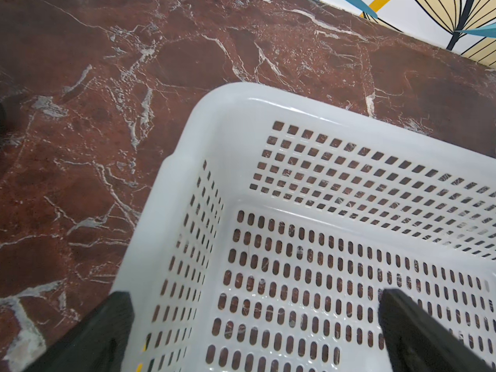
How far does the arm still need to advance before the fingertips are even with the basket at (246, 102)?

9.4 cm

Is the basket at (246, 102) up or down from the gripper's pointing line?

up

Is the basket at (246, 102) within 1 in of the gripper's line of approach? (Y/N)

N

